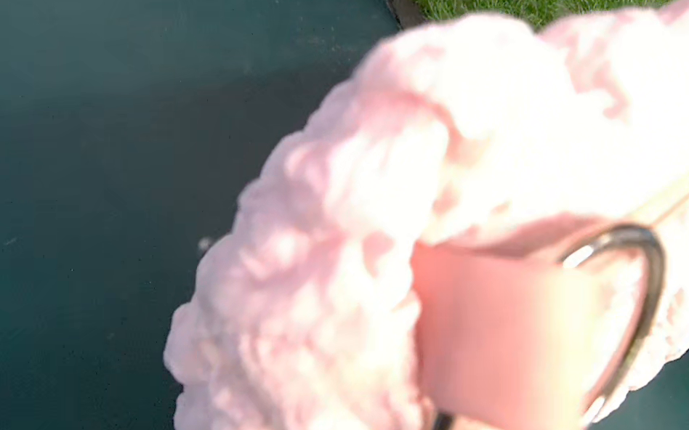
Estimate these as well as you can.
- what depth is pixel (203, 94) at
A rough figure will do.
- Roughly 0.22 meters.
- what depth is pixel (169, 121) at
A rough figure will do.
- Roughly 0.21 meters.
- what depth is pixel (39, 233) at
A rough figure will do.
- Roughly 0.18 meters.
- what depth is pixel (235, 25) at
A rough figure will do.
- Roughly 0.24 meters.
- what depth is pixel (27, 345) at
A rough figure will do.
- Roughly 0.17 meters.
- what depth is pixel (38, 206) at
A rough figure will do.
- Roughly 0.18 meters.
